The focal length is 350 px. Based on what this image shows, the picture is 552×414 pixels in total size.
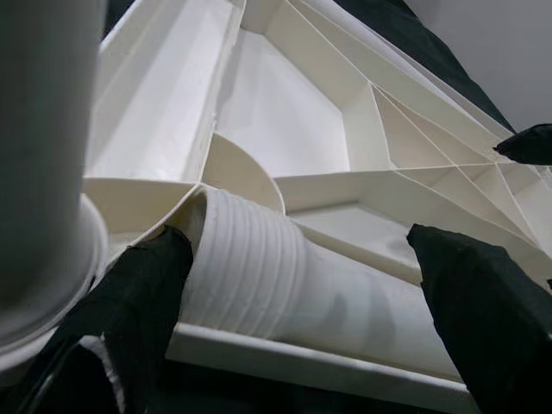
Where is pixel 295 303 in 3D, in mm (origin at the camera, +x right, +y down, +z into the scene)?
(4, 29, 106)

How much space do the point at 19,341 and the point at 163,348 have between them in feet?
0.090

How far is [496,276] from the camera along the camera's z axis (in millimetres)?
69

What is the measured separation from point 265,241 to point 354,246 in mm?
86

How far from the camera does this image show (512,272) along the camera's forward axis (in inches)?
2.71

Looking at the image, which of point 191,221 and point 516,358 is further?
point 191,221

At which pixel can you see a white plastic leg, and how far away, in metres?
(259, 275), 0.099 metres

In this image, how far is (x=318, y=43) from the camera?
0.289 metres

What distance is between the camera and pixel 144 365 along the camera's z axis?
6.7 cm

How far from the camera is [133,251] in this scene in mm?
75

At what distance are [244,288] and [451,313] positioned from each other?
5.2 centimetres

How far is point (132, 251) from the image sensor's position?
75 millimetres

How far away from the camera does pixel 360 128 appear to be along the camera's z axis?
26.9 centimetres

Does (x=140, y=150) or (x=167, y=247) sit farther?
(x=140, y=150)

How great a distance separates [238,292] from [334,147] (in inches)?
7.47

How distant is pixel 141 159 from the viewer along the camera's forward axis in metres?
0.162

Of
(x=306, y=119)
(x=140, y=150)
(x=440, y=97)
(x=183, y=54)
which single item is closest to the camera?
(x=140, y=150)

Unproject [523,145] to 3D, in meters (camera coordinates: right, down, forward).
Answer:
(0.139, -0.037, 0.201)
